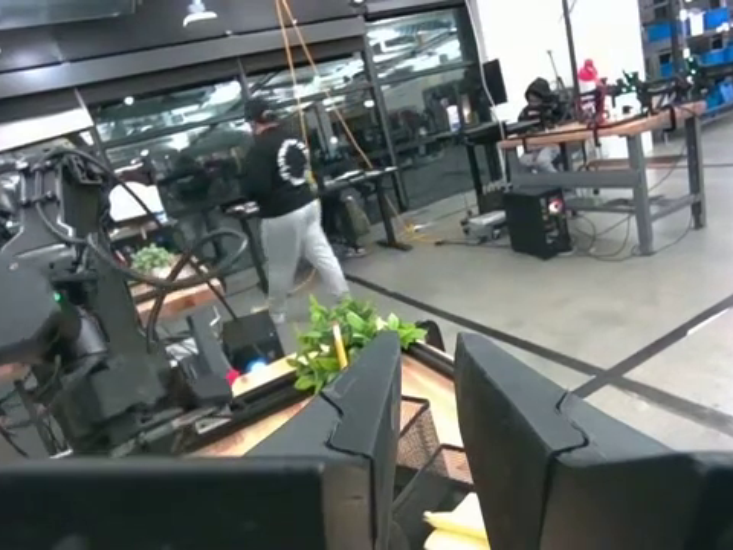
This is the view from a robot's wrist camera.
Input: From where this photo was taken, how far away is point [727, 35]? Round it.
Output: 553cm
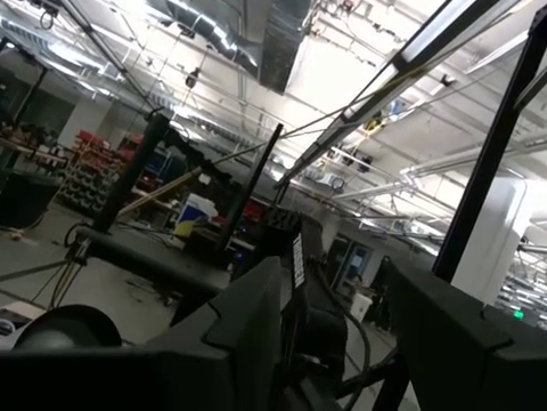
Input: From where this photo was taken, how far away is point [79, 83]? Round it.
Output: 461cm
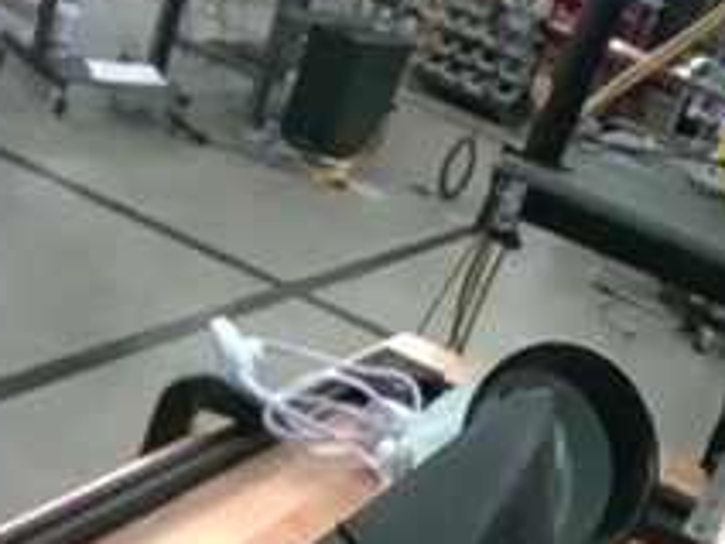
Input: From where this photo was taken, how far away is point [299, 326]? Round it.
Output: 288cm
